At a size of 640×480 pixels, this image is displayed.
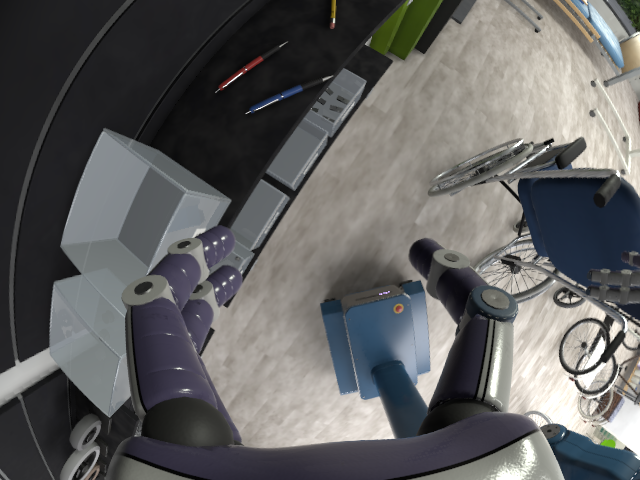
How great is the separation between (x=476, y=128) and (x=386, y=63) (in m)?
0.875

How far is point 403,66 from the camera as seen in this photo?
125.0cm

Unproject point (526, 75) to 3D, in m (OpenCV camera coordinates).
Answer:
(1.694, -1.350, 1.250)

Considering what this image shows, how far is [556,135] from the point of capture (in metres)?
1.293

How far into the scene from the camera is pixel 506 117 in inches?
50.47

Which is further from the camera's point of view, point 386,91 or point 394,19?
point 386,91

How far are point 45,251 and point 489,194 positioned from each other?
6.101ft

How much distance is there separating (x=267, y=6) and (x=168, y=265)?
1.599 ft

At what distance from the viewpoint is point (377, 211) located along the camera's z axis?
51.97 inches

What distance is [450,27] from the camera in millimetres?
1218

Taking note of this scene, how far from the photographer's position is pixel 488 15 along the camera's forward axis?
1198 mm

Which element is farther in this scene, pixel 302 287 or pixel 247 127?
pixel 302 287

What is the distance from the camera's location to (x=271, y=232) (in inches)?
33.86

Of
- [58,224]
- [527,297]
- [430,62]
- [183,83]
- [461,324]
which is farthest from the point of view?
[430,62]

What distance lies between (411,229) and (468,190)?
45.8 centimetres

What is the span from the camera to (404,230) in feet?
4.367

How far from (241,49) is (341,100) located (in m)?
0.568

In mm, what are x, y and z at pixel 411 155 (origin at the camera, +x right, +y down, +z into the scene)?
(514, -474, 1298)

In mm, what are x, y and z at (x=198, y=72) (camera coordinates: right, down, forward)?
(-200, -276, 317)

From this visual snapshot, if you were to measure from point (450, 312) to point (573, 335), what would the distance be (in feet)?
9.671

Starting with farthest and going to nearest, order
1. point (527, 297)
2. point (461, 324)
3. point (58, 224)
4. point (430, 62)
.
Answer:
point (430, 62), point (527, 297), point (58, 224), point (461, 324)

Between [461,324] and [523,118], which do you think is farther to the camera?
[523,118]

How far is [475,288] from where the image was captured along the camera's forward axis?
0.264 ft
